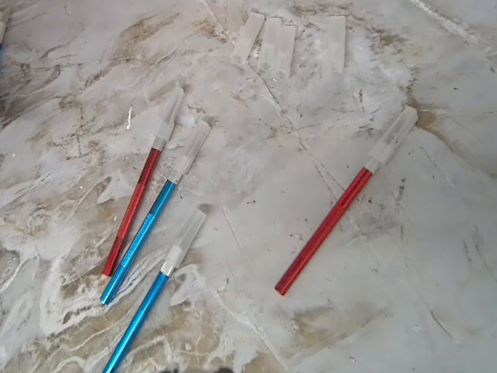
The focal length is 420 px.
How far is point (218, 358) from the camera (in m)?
0.274
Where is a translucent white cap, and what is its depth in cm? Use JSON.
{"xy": [382, 151], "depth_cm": 27.4}
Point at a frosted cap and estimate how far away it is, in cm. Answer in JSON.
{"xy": [165, 125], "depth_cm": 32.6}
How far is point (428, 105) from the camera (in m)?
0.282
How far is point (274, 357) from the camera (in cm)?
26.5
